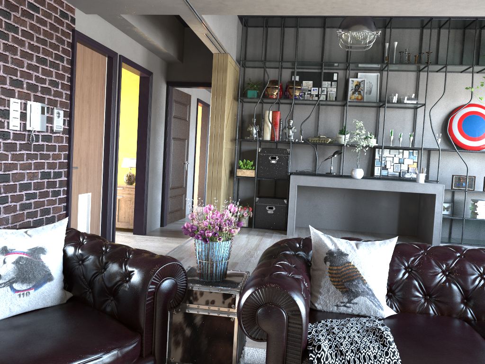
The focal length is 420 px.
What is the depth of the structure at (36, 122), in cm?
383.1
